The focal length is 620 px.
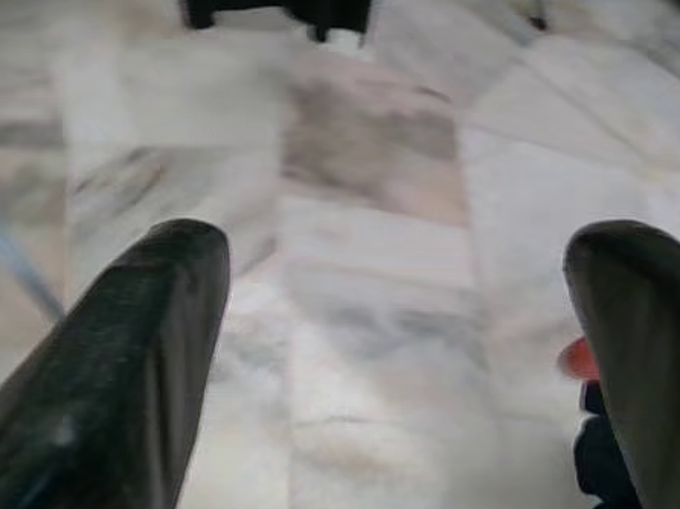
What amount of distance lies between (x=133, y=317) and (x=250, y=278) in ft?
2.818

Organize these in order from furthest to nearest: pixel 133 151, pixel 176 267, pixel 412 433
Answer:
pixel 133 151, pixel 412 433, pixel 176 267

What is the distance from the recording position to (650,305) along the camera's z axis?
0.250 ft

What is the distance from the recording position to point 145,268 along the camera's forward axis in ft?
0.250

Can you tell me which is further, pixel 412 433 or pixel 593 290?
pixel 412 433

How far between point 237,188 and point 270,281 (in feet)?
0.579

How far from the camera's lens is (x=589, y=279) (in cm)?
9.4

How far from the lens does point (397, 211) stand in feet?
3.266

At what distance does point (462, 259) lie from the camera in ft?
3.158

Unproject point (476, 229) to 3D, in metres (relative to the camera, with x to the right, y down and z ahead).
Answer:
(0.222, -0.041, 0.992)

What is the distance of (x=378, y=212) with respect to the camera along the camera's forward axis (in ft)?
3.257

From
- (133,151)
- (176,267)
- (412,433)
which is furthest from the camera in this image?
(133,151)

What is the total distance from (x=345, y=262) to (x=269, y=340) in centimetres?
16.6

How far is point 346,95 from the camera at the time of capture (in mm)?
1123

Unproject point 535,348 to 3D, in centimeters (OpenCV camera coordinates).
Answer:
(28.9, 13.7, 90.5)

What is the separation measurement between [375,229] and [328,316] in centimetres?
16.7

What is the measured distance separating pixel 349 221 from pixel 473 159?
262 mm

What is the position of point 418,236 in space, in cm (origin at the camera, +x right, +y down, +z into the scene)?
(12.6, -2.8, 97.6)

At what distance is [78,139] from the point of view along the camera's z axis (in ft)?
3.353

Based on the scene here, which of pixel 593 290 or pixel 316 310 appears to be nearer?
pixel 593 290

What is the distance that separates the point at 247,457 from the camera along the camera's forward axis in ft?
2.627

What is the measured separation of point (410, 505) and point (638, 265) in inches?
30.72

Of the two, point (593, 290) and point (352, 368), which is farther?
point (352, 368)
